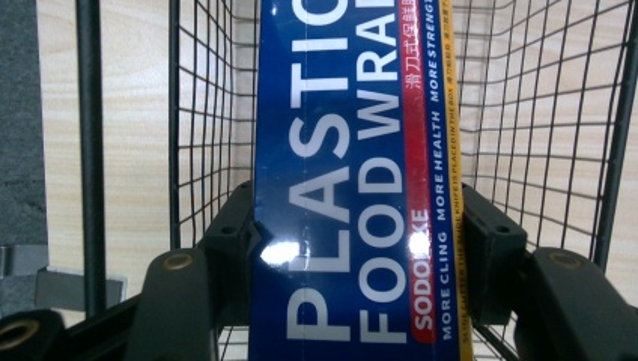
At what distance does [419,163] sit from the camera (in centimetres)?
6.9

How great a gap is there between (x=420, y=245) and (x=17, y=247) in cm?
26.3

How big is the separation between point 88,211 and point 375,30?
0.071 metres

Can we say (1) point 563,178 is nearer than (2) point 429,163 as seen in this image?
No

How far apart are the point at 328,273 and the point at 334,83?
40 millimetres

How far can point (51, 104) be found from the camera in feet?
0.588

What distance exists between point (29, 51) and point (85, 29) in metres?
1.030

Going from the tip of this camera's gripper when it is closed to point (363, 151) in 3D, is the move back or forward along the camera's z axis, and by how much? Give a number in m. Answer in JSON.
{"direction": "back", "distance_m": 0.045}

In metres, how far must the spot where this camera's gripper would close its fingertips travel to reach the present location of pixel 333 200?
0.047

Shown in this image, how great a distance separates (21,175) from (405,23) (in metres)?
1.101

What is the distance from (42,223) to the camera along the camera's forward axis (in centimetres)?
86.1

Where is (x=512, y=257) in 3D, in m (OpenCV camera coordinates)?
(0.037, 0.015, 0.063)

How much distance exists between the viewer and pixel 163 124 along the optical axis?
0.602 feet

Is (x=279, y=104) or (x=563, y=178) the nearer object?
(x=279, y=104)

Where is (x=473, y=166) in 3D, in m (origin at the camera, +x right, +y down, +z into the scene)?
(0.091, -0.009, 0.192)

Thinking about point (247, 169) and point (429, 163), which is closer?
point (429, 163)

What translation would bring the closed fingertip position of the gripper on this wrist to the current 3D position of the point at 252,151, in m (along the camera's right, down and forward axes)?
(-0.048, -0.024, 0.071)

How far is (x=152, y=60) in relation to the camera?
0.178 meters

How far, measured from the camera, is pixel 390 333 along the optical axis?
0.210 feet

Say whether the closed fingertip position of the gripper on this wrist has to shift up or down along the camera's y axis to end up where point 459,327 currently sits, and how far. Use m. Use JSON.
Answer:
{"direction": "down", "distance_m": 0.022}

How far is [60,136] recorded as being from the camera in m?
0.182

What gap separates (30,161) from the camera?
32.84 inches

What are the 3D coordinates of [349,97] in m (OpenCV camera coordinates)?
(0.007, -0.018, 0.070)

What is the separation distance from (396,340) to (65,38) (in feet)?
0.710

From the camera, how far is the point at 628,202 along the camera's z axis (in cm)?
20.0
